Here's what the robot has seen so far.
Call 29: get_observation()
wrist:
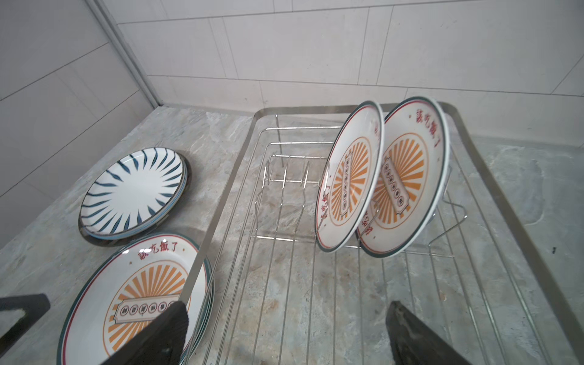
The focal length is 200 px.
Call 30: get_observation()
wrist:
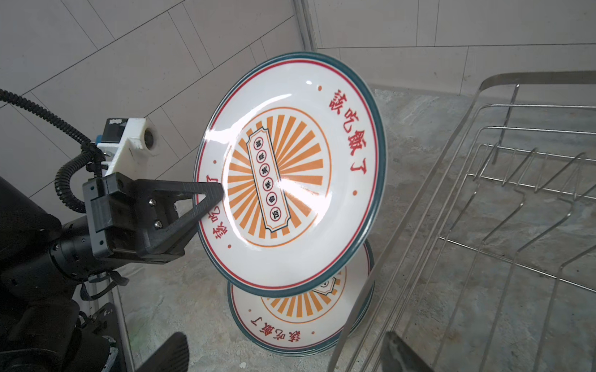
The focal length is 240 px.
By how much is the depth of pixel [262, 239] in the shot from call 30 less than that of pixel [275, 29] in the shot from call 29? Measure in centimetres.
22
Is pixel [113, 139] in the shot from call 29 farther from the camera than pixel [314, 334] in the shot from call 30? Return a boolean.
True
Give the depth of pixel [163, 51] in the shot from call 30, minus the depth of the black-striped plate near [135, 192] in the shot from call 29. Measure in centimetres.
12
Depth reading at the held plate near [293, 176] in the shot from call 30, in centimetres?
20
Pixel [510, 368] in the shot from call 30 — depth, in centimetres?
23
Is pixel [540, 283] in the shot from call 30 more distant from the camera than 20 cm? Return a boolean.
True
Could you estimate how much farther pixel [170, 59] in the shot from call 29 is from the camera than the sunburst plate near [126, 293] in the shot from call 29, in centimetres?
26
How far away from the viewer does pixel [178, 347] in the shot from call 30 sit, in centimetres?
8
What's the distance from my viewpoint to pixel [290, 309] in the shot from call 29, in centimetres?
28
